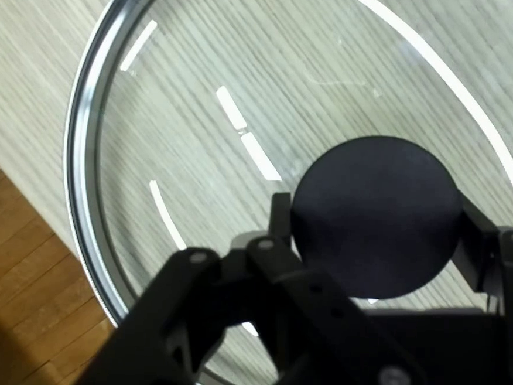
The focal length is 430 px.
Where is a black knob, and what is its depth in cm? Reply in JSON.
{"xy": [372, 197], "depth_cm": 14.6}
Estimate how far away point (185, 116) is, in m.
0.22
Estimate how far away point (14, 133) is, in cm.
23.1
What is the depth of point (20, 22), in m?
0.22
